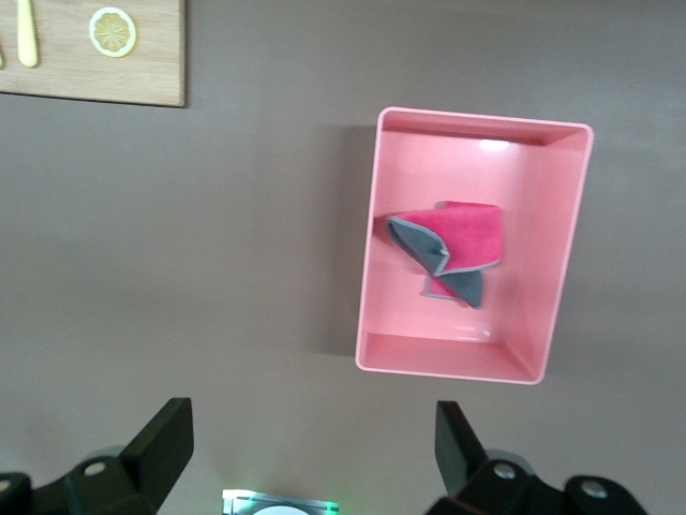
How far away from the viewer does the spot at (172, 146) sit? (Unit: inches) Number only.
22.5
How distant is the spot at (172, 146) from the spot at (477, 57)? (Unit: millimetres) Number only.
427
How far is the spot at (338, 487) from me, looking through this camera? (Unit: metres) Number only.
0.685
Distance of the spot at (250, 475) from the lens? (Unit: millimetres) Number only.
685
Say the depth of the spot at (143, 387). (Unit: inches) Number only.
25.8
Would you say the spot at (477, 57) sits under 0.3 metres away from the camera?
No
